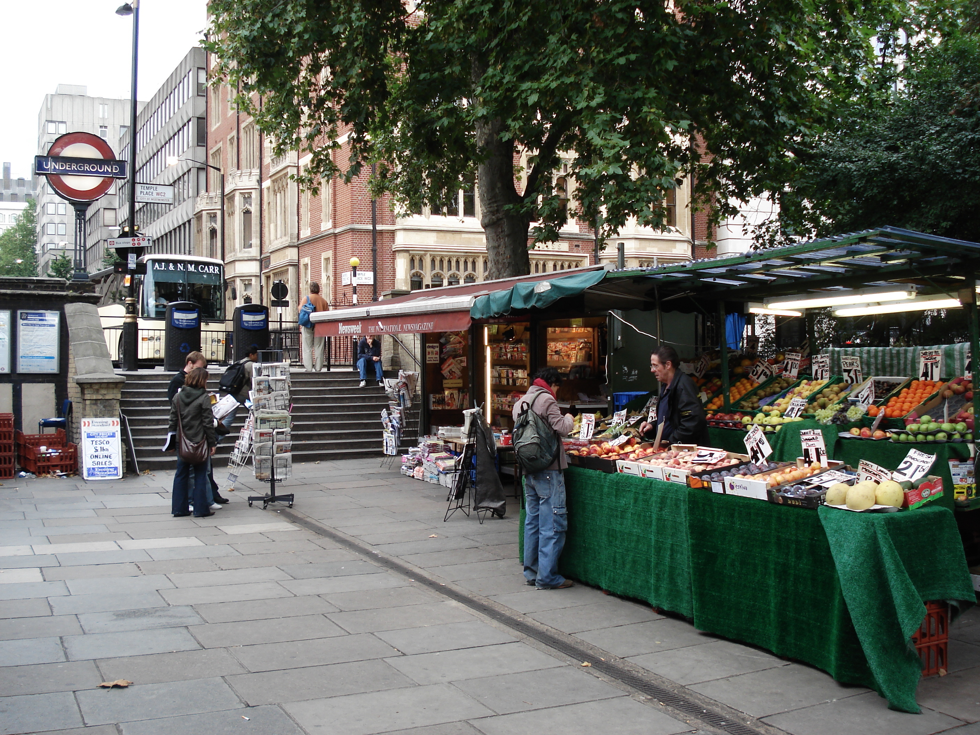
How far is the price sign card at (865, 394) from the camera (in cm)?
810.9
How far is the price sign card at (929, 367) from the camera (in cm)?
798.8
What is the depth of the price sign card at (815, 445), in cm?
628.1
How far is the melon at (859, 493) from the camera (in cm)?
500.8
